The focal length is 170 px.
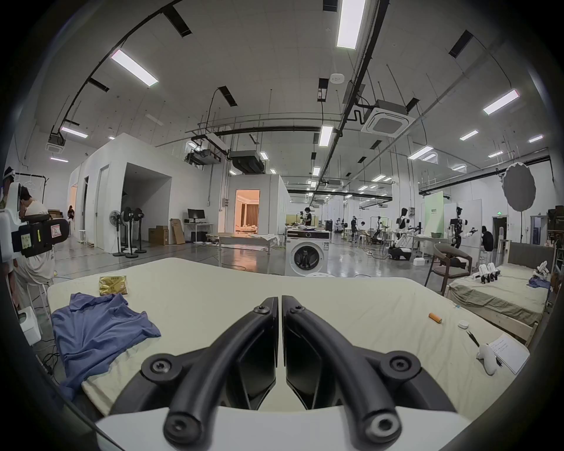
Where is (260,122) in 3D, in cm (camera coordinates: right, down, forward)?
(-91.0, -444.1, 623.5)

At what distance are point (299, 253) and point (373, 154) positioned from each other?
8939mm

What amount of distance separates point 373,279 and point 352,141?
27.475ft

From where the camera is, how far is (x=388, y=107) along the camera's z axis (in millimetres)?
2442

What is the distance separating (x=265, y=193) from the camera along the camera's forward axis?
7.376m

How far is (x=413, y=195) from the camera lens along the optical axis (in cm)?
577.6

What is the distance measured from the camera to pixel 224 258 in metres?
4.050

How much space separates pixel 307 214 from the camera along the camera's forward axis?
7.287 metres

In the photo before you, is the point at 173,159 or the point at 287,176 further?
the point at 287,176

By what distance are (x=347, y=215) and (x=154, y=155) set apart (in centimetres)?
855.8

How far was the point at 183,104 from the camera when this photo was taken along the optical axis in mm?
4649

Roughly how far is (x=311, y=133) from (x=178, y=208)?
22.122 ft

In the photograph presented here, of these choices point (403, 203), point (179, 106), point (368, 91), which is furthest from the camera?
point (403, 203)

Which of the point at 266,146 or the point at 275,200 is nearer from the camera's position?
the point at 275,200

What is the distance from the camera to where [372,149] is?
7665 millimetres

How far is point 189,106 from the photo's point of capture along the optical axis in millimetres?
4818

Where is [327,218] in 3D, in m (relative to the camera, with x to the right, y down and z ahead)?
(2.286, -0.367, 8.185)

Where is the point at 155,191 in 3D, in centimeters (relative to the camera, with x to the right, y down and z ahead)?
(-463.9, -127.1, 490.2)

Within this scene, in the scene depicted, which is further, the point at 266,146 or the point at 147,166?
the point at 266,146

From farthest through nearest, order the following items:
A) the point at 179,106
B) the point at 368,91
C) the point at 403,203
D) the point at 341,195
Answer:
1. the point at 341,195
2. the point at 403,203
3. the point at 179,106
4. the point at 368,91

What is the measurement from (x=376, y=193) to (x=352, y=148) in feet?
9.307

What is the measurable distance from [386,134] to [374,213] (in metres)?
5.462

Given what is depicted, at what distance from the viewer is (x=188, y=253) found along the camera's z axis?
4.041 meters
